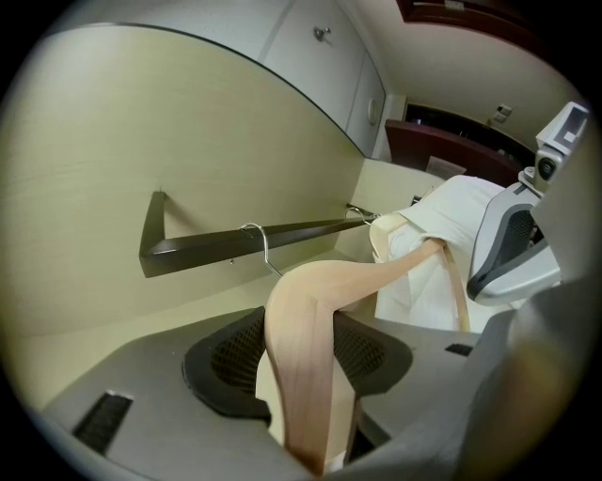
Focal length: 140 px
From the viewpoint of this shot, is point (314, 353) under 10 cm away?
yes
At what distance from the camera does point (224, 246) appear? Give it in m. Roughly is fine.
Approximately 0.11 m.
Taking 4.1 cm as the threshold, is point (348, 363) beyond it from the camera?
yes
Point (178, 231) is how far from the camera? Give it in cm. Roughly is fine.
It's roughly 22 cm from the lens.
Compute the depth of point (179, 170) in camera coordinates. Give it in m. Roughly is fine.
Somewhere near 0.18 m.
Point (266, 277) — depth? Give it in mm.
Looks like 479 mm.
